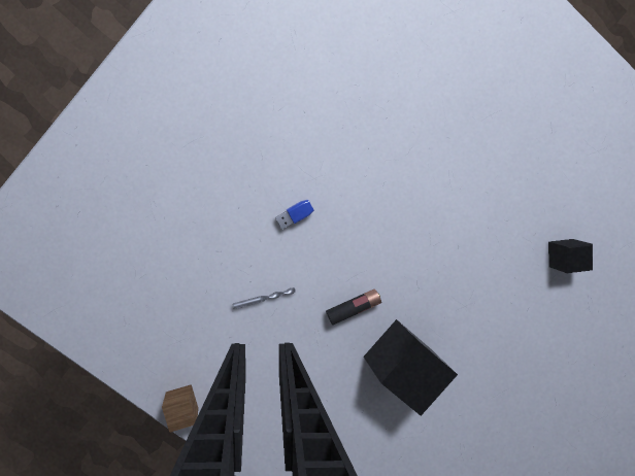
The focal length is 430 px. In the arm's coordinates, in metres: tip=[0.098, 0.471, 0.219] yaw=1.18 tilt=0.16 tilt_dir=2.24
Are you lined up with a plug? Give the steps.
Plug: at (295, 213)
Going straight down, the gripper lands at: (240, 231)
Error right in the image: about 0.048 m
Error up in the image: about 0.017 m
Image right, in the arm's axes = (cos(yaw), sin(yaw)) = (cos(1.18), sin(1.18)) = (0.381, 0.925)
Image up, in the arm's axes = (-sin(yaw), cos(yaw)) = (-0.925, 0.381)
Move = error right * image right + error up * image up = 0.048 * (0.381, 0.925) + 0.017 * (-0.925, 0.381) = (0.003, 0.051) m
New position = tip + move = (0.098, 0.471) + (0.003, 0.051) = (0.101, 0.522) m
Length of the move = sqrt(0.003^2 + 0.051^2) = 0.051 m
Lined up (within 0.02 m)? 0.051 >= 0.02, so no
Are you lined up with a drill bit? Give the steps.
Drill bit: at (262, 298)
Going straight down, the gripper lands at: (240, 231)
Error right in the image: about 0.019 m
Error up in the image: about -0.061 m
Image right, in the arm's axes = (cos(yaw), sin(yaw)) = (cos(1.18), sin(1.18)) = (0.381, 0.925)
Image up, in the arm's axes = (-sin(yaw), cos(yaw)) = (-0.925, 0.381)
Move = error right * image right + error up * image up = 0.019 * (0.381, 0.925) + (-0.061) * (-0.925, 0.381) = (0.064, -0.006) m
New position = tip + move = (0.098, 0.471) + (0.064, -0.006) = (0.162, 0.465) m
Length of the move = sqrt(0.064^2 + (-0.006)^2) = 0.064 m
Lined up (within 0.02 m)? 0.064 >= 0.02, so no
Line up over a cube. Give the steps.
Cube: at (179, 408)
Going straight down, the gripper lands at: (240, 231)
Error right in the image: about -0.056 m
Error up in the image: about -0.151 m
Image right, in the arm's axes = (cos(yaw), sin(yaw)) = (cos(1.18), sin(1.18)) = (0.381, 0.925)
Image up, in the arm's axes = (-sin(yaw), cos(yaw)) = (-0.925, 0.381)
Move = error right * image right + error up * image up = -0.056 * (0.381, 0.925) + (-0.151) * (-0.925, 0.381) = (0.118, -0.109) m
New position = tip + move = (0.098, 0.471) + (0.118, -0.109) = (0.216, 0.362) m
Length of the move = sqrt(0.118^2 + (-0.109)^2) = 0.161 m
Lined up before moving (within 0.02 m)? 0.161 >= 0.02, so no
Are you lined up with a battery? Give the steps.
Battery: at (354, 306)
Going straight down, the gripper lands at: (240, 231)
Error right in the image: about 0.101 m
Error up in the image: about -0.070 m
Image right, in the arm's axes = (cos(yaw), sin(yaw)) = (cos(1.18), sin(1.18)) = (0.381, 0.925)
Image up, in the arm's axes = (-sin(yaw), cos(yaw)) = (-0.925, 0.381)
Move = error right * image right + error up * image up = 0.101 * (0.381, 0.925) + (-0.070) * (-0.925, 0.381) = (0.103, 0.067) m
New position = tip + move = (0.098, 0.471) + (0.103, 0.067) = (0.201, 0.538) m
Length of the move = sqrt(0.103^2 + 0.067^2) = 0.123 m
Lined up (within 0.02 m)? 0.123 >= 0.02, so no
